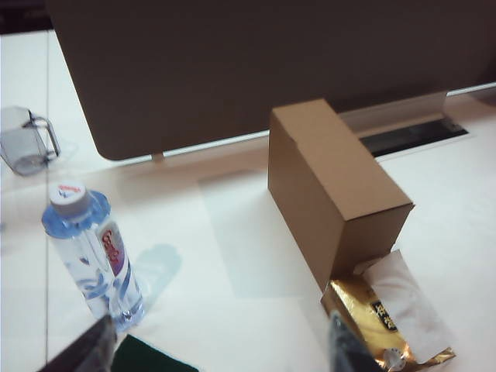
Input: Should the gripper go up or down in the onboard camera view so it's aimed squarely at the sponge at (x=151, y=358)?
(a) down
(b) up
Output: (a) down
Input: From the jaws, how far left or right is the sponge at (x=151, y=358)?
(a) left 115 mm
(b) right 115 mm
Output: (a) left 115 mm
Input: Tool tip moves 100 mm along its heading. Still short of the sponge at (x=151, y=358) afterwards?
(a) No
(b) Yes
Output: (b) Yes
